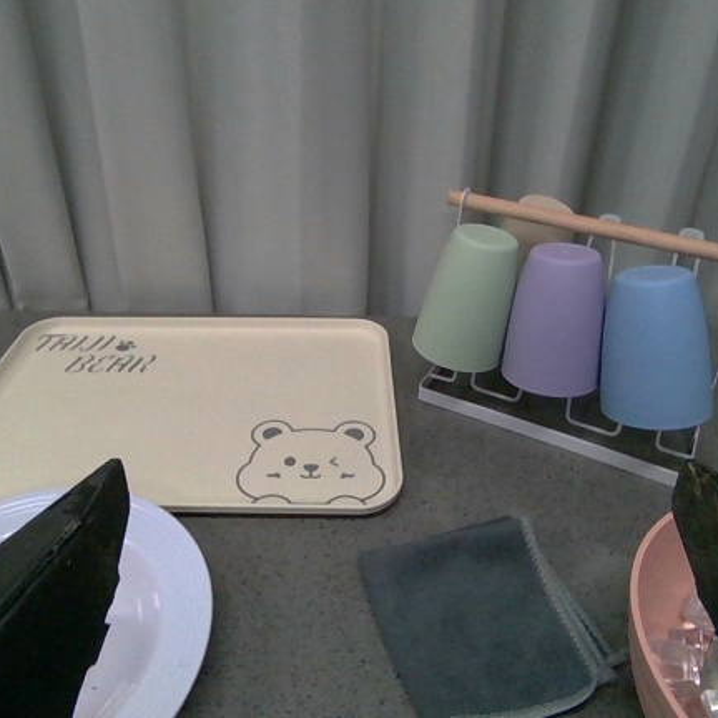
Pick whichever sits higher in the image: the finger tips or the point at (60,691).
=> the finger tips
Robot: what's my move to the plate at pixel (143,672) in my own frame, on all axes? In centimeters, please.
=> left: 11.3 cm, down: 27.8 cm and forward: 14.3 cm
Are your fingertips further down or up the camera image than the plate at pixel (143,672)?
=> up
